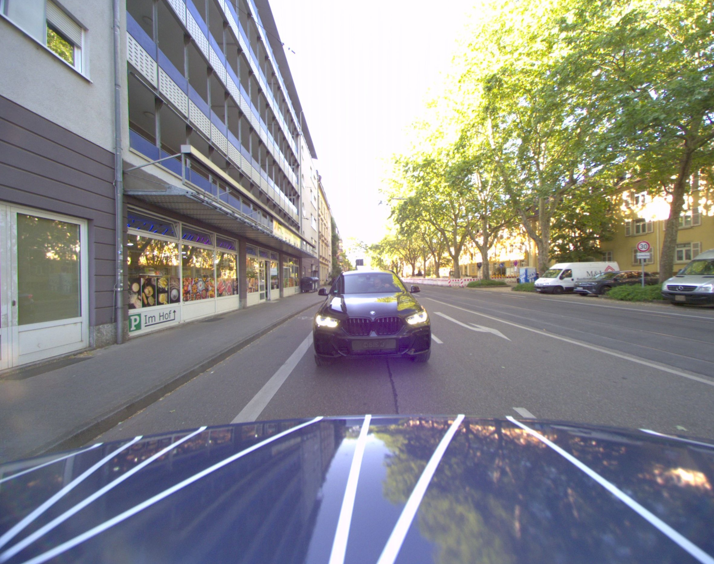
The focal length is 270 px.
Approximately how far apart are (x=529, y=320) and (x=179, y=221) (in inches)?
447

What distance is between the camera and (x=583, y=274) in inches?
759

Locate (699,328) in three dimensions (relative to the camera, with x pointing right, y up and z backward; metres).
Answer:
(9.58, -1.29, -7.24)

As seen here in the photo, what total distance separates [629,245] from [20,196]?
1579 inches

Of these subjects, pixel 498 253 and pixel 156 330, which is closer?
pixel 156 330

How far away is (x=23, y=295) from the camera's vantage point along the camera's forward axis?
14.7 ft

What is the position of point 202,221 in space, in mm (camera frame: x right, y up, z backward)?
(-4478, 1761, -8245)

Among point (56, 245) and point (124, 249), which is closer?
point (56, 245)

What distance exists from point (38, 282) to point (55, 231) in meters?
0.91

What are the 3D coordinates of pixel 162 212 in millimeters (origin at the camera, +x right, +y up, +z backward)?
(-4810, 1733, -7046)

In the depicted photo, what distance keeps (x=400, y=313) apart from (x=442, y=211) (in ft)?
108

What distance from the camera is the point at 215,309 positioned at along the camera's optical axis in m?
10.1

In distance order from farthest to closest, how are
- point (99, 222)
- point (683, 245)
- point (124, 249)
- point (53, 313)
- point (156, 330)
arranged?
point (683, 245)
point (156, 330)
point (124, 249)
point (99, 222)
point (53, 313)

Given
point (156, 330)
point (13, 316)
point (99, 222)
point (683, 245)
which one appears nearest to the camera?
point (13, 316)

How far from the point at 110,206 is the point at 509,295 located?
880 inches

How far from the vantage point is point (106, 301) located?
224 inches

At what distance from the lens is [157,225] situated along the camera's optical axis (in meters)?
7.43

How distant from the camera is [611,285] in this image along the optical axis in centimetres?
1636

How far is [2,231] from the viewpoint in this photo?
4.17 metres

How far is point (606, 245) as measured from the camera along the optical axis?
29.4 meters

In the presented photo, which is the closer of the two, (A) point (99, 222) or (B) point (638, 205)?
(A) point (99, 222)

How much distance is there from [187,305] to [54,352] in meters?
3.65

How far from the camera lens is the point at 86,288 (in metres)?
5.33
